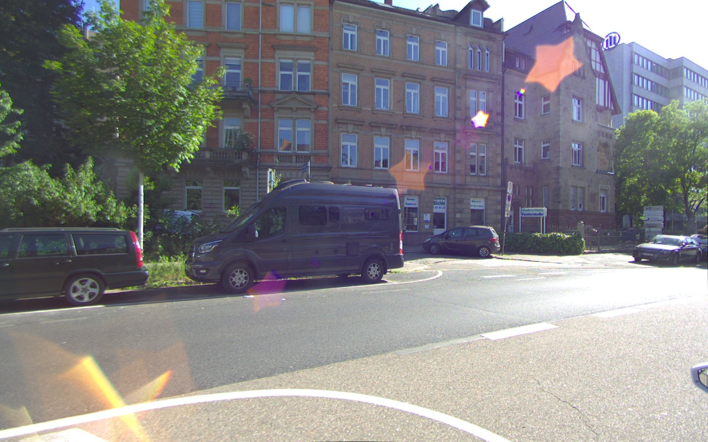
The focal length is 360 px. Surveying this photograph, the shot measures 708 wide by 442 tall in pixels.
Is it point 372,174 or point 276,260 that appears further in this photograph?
point 372,174

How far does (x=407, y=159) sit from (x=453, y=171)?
3.52 meters

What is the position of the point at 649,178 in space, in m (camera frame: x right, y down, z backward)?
(29.59, -4.40, -36.70)

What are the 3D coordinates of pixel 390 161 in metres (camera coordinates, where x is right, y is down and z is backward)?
(2.35, -4.16, -25.17)

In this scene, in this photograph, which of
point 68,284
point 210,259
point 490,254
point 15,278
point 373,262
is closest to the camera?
point 15,278

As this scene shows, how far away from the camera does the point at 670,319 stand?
6177mm

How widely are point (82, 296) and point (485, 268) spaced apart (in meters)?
13.0

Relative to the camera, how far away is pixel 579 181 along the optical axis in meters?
30.1

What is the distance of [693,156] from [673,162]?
2.78 metres

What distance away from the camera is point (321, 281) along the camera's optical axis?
34.8 ft

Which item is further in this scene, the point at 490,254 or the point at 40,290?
the point at 490,254

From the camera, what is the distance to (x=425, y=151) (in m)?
26.0

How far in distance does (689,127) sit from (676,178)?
5128mm

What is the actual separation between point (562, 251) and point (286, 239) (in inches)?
777

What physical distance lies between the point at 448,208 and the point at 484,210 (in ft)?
10.1

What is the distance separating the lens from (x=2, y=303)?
629cm

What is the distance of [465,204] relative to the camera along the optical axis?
26.7 meters

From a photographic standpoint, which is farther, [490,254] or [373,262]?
[490,254]

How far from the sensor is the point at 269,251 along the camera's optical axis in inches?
344

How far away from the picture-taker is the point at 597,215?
31447 millimetres

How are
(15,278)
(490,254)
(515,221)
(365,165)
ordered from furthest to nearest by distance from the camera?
(515,221) > (365,165) > (490,254) > (15,278)

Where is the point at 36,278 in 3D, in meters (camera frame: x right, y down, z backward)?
(-5.71, 0.95, -6.47)

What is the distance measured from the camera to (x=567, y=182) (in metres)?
29.2
